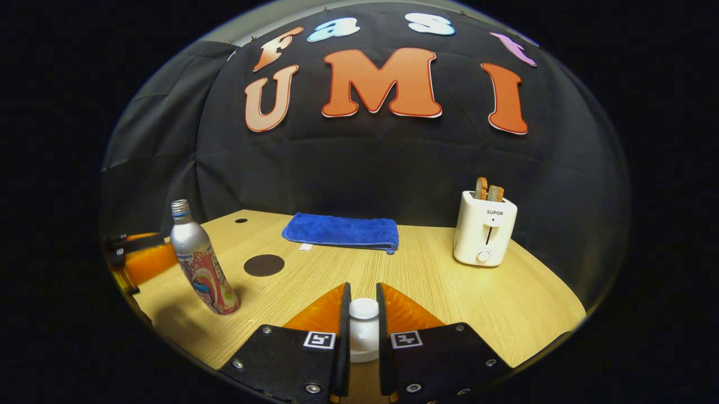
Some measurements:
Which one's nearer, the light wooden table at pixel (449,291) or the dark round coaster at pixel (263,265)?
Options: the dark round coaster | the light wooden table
the light wooden table
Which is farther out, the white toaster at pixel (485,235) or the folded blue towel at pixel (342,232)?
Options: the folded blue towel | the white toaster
the folded blue towel
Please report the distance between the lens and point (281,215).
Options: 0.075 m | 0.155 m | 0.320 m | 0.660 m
0.660 m
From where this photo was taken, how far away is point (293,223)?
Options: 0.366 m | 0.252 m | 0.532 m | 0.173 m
0.532 m
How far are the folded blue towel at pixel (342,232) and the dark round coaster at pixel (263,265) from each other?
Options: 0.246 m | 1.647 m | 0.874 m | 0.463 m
0.246 m
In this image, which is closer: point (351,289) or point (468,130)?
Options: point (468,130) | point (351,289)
point (351,289)
